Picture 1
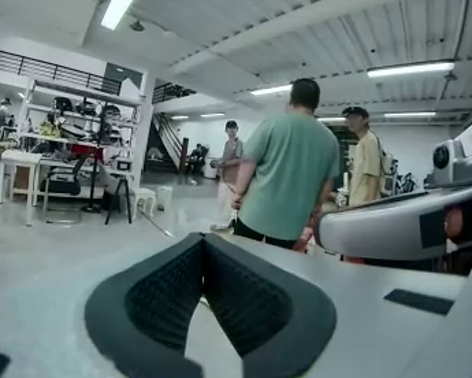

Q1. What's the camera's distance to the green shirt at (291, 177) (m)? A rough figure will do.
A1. 1.2

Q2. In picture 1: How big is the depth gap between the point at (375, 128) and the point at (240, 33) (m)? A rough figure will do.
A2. 2.8

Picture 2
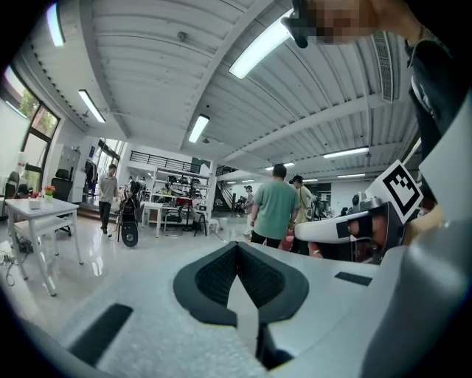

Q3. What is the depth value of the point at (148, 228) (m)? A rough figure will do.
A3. 2.6

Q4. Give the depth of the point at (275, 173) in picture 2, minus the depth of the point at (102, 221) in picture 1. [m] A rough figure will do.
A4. -1.1

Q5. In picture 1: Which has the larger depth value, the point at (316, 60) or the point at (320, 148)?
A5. point at (316, 60)

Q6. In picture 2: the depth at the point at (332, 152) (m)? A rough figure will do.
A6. 2.3

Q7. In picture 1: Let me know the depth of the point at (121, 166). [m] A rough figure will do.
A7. 3.3

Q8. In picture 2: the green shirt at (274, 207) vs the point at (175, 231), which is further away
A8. point at (175, 231)

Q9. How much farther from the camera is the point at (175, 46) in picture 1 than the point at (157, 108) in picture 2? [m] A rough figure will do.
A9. 1.0

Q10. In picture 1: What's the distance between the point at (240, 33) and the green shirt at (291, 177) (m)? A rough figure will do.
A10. 2.4

